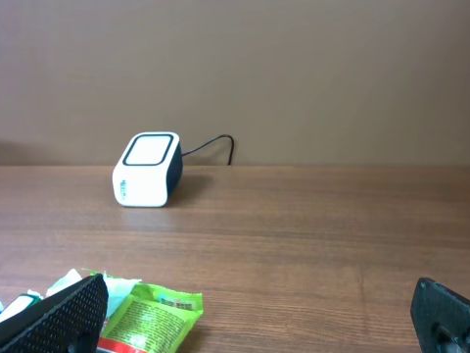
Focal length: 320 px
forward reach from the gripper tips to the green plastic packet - 0.114 metres
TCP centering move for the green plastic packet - left 0.091 metres, down 0.148 metres
